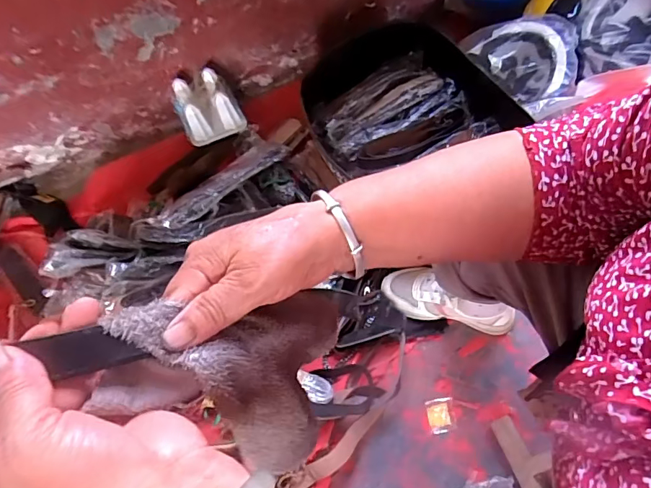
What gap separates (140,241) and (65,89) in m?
0.344

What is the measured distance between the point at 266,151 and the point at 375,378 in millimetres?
492

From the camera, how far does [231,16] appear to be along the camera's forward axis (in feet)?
3.117

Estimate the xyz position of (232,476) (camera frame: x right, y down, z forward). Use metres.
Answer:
(-0.044, 0.114, 0.227)

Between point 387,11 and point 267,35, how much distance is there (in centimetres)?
29.7

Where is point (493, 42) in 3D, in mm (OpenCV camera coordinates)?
(355, -425, 913)

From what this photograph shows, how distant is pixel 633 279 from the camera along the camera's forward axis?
0.247 m

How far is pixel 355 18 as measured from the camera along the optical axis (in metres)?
1.058

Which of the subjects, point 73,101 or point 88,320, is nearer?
point 88,320

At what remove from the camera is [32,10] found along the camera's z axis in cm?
80.5

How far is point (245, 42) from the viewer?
1010 millimetres

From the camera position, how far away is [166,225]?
851 mm

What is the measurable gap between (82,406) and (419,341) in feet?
2.063

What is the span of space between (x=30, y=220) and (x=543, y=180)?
1.020 meters

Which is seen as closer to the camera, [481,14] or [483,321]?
[483,321]

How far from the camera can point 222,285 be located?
0.259 m

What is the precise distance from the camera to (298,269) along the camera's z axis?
0.885 ft

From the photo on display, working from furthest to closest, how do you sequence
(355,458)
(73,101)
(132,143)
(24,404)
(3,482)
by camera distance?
(132,143) > (73,101) > (355,458) > (24,404) > (3,482)

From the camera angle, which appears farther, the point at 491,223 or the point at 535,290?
the point at 535,290

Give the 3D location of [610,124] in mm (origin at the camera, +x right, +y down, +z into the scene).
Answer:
(184, -77, 268)

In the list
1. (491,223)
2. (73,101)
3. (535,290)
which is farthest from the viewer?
(73,101)

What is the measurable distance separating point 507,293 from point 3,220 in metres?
1.018

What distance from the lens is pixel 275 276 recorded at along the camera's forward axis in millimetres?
261
